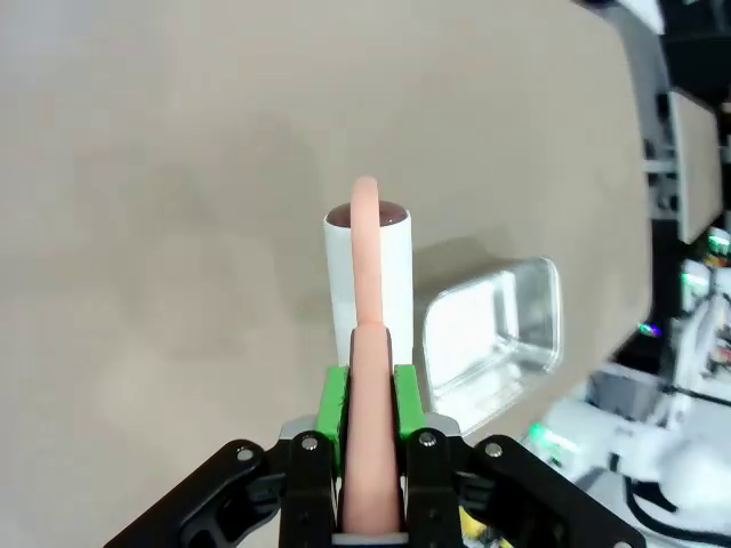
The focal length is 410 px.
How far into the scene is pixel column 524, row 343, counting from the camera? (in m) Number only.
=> 0.435
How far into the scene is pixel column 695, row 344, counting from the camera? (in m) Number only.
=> 1.479
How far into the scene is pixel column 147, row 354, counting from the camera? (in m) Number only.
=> 0.247
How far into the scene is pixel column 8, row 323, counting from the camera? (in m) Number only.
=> 0.192
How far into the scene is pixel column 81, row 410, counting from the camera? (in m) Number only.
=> 0.222
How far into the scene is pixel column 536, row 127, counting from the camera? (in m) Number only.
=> 0.448
